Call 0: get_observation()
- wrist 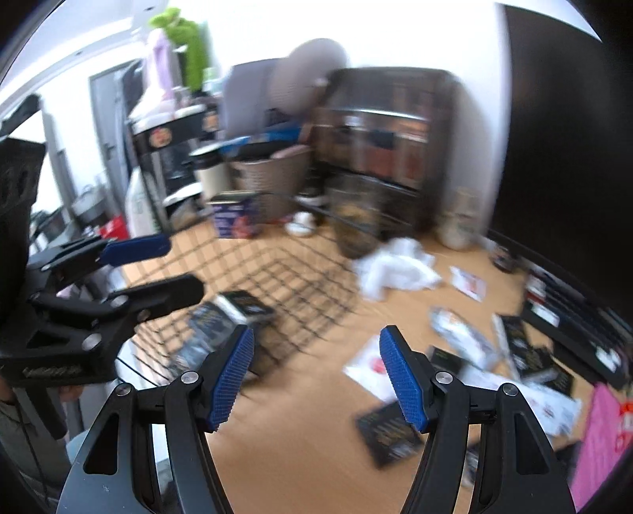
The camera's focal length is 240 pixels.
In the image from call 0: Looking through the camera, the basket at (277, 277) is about 38.4 cm away.
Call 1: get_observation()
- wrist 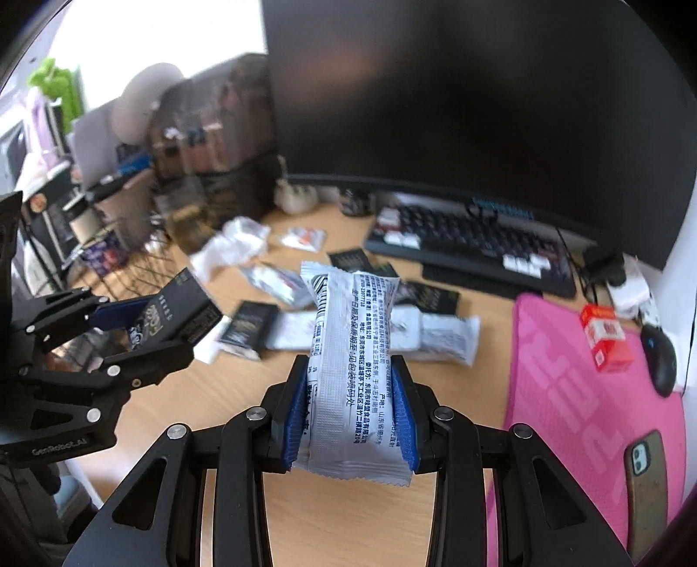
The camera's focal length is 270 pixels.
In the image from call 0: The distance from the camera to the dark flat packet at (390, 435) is 17.3 cm.
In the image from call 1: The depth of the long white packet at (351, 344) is 11.1 cm.
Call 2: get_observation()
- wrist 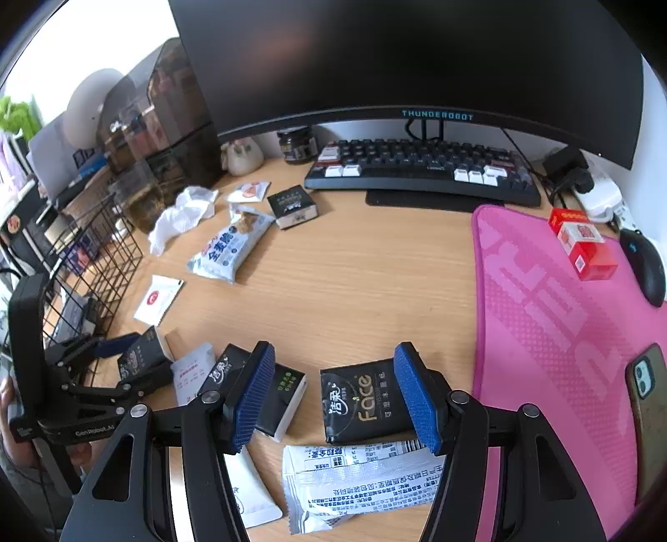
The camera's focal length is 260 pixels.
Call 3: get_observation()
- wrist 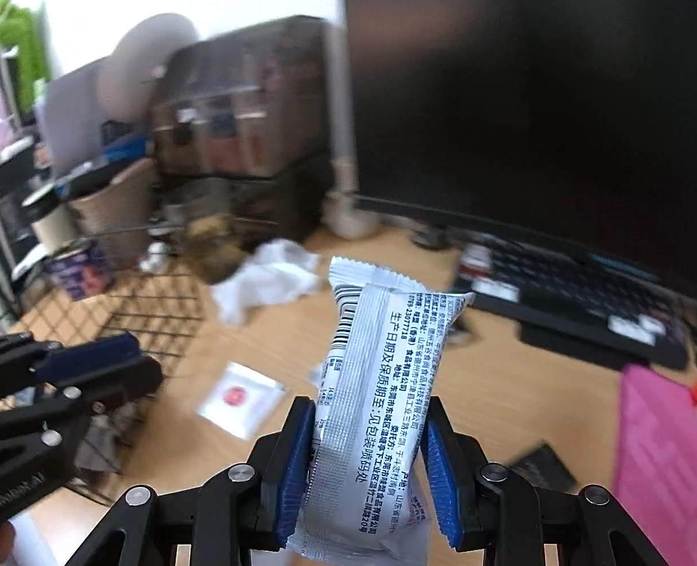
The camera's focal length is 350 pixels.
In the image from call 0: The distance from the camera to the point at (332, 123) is 39.1 cm.
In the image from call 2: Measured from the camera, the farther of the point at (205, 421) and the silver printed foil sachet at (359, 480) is the silver printed foil sachet at (359, 480).
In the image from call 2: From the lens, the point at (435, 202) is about 26.8 cm away.
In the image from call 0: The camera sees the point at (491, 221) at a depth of 25.6 cm.
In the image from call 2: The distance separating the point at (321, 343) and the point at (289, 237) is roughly 13.6 cm.
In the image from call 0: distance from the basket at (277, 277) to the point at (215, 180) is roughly 26.7 cm
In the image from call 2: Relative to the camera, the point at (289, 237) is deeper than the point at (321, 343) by 9.0 cm.
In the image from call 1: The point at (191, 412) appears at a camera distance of 21.0 cm.
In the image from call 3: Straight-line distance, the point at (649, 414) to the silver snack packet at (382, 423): 31.3 cm.
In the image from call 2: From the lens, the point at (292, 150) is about 38.7 cm away.
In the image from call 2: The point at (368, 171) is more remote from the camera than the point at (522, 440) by 25.0 cm.
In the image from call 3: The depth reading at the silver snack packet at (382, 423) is 9.9 cm.
